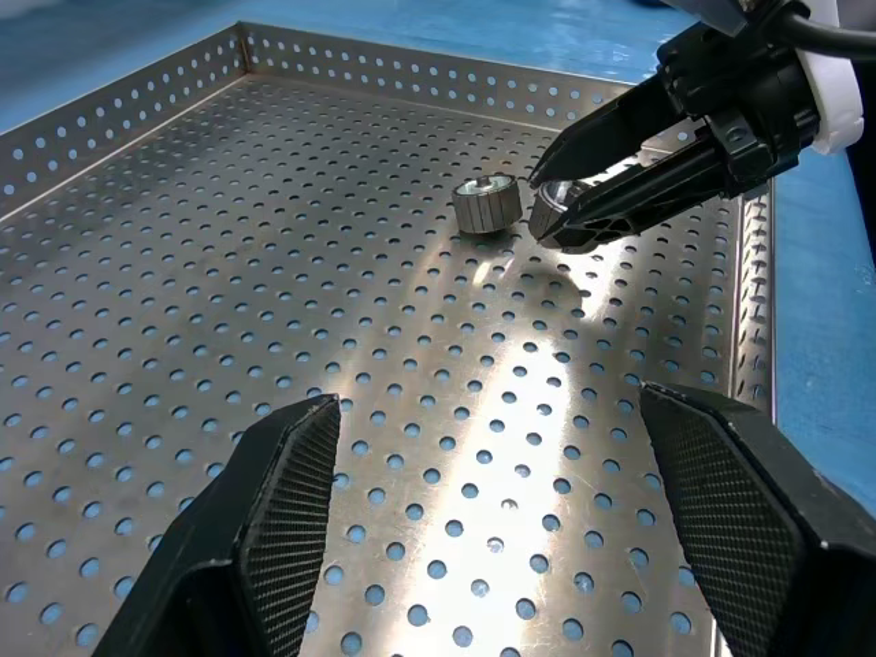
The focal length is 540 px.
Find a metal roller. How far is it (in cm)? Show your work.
Location: (487, 199)
Edge pixels: (456, 210), (519, 197)
Apparent span = √((519 - 456)² + (210 - 197)²) = 64 px
True span ≈ 3.3 cm
Depth = focal length · true span / apparent span = 540 · 3.3 / 64 = 27.8 cm
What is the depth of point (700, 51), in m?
0.189
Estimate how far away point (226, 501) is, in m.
0.068
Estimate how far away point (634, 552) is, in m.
0.178
